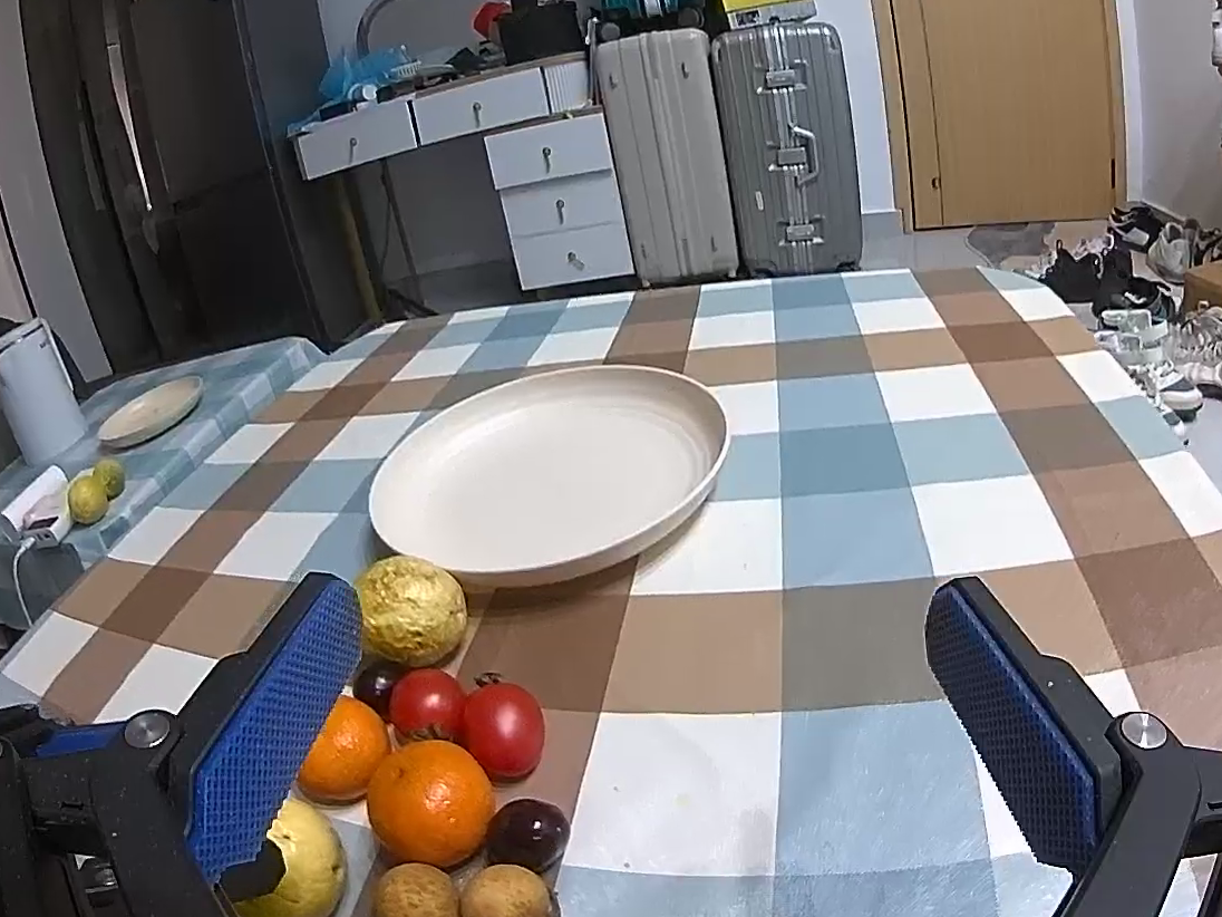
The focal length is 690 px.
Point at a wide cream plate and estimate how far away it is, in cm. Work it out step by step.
Location: (546, 476)
Edge pixels: (378, 535), (725, 419)
Apparent size = √((725 - 378)² + (535 - 419)²) = 366 px
True size ≈ 20.4 cm
Distance from the camera = focal length · true size / apparent size = 690 · 20.4 / 366 = 38.5 cm
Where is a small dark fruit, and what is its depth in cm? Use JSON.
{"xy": [529, 833], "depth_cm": 17.9}
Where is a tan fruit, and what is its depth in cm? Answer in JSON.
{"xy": [417, 899], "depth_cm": 15.4}
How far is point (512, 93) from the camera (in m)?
2.040
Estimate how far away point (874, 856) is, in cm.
17.0
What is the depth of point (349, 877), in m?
0.182
